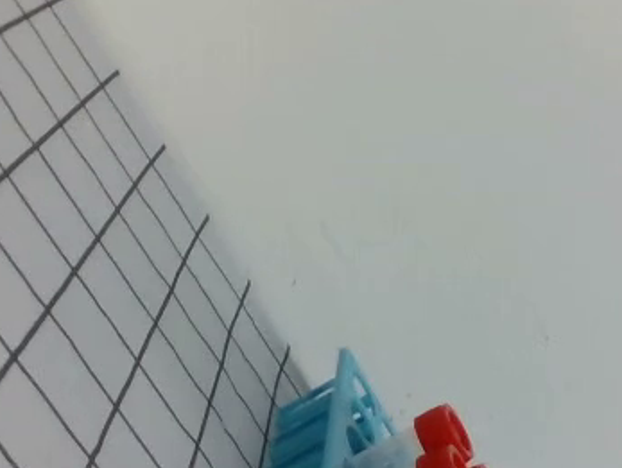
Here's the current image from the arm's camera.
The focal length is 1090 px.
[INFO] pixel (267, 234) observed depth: 0.705 m
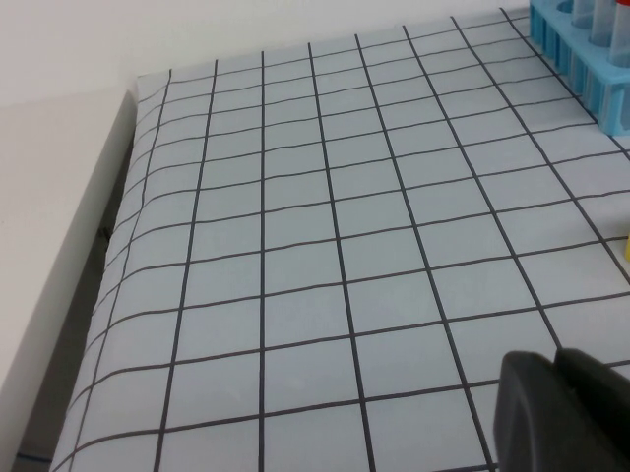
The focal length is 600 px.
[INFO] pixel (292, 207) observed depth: 0.413 m
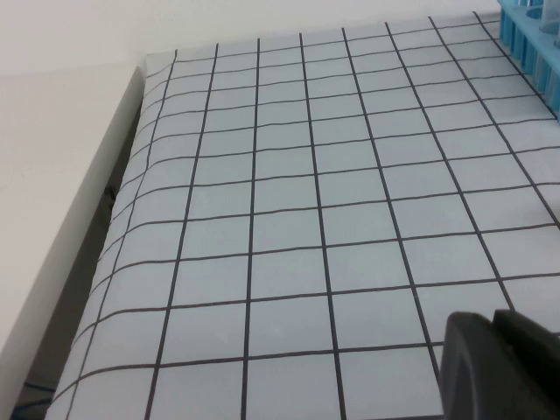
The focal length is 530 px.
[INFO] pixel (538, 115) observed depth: 0.440 m
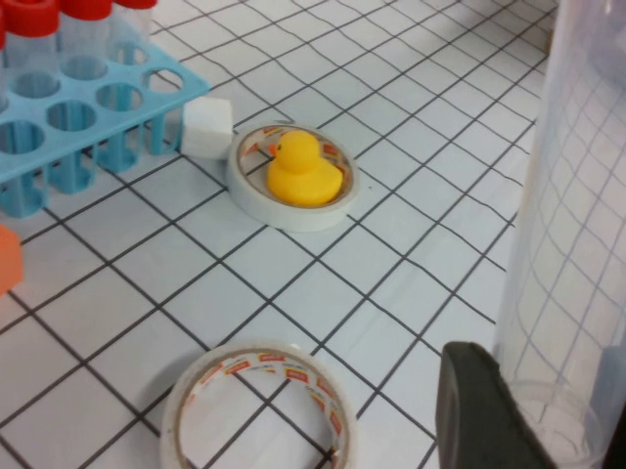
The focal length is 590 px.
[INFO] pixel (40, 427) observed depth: 0.275 m
